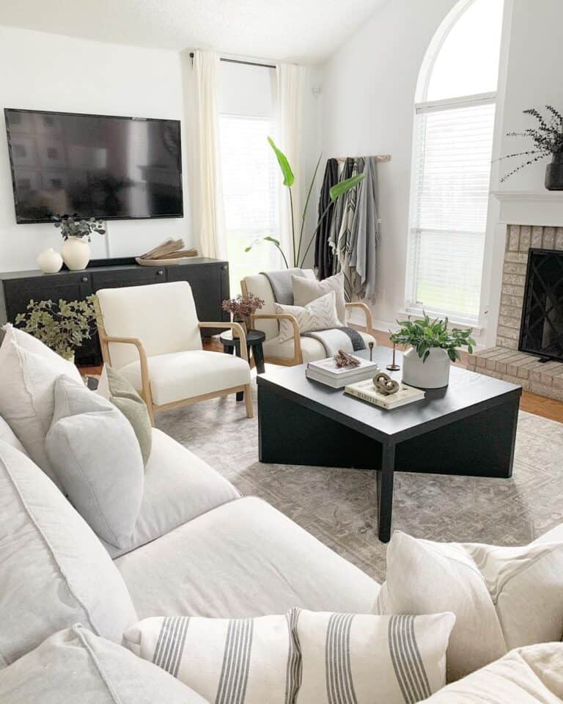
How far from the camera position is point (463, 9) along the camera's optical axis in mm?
4828

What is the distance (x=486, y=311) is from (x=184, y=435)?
2890 mm

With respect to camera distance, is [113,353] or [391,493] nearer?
[391,493]

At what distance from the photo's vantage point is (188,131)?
539 cm

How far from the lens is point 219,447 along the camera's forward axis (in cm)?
320

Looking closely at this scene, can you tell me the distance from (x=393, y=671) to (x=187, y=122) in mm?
5292

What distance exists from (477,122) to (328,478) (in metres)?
3.46

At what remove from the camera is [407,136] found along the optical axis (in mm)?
5293

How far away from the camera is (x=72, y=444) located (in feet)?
4.84

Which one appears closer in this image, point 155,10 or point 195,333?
point 195,333

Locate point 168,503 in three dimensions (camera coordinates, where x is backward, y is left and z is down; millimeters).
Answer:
(-1815, 345, 462)

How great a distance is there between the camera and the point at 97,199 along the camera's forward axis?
16.3ft

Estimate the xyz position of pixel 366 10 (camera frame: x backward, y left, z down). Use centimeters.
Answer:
(-527, -75, -302)

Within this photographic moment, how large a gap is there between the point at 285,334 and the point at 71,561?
2.99 m

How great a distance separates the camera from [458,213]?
5.15 metres

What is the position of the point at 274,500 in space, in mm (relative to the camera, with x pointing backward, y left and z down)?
(-2648, 31, 661)

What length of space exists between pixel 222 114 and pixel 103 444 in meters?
4.70

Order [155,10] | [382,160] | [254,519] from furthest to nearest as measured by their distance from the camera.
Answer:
[382,160], [155,10], [254,519]

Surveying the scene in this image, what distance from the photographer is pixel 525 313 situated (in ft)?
14.4

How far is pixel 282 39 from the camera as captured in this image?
5363 mm

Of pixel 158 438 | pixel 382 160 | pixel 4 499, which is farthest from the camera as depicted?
pixel 382 160

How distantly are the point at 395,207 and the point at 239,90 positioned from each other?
1835 millimetres

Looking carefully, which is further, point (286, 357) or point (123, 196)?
point (123, 196)
